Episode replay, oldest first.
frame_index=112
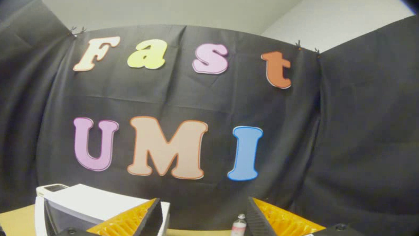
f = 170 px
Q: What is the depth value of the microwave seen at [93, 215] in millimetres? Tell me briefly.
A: 315 mm or so.
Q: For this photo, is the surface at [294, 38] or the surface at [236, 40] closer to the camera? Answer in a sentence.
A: Pretty sure it's the surface at [236, 40].
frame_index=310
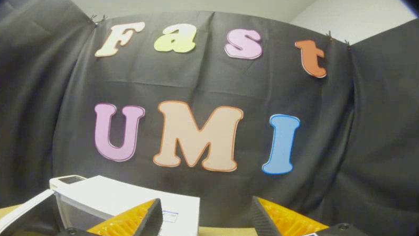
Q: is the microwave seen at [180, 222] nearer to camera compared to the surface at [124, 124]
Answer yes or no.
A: yes
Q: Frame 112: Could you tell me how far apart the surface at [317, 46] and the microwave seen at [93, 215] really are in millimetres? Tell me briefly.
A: Roughly 1562 mm.
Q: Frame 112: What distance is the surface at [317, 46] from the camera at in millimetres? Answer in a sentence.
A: It's roughly 939 mm from the lens.
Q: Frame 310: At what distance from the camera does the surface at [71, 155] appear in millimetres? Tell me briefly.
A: 644 mm.
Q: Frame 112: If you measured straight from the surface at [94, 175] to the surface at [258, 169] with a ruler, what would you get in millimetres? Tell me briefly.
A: 838 mm
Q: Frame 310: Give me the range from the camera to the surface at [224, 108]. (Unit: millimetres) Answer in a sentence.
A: It's about 729 mm away.
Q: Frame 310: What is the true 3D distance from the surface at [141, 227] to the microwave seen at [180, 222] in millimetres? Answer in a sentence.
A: That's roughly 313 mm.
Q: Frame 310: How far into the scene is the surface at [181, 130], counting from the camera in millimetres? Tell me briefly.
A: Around 707 mm.
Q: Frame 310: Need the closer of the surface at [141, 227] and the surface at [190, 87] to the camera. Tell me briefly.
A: Going with the surface at [141, 227].
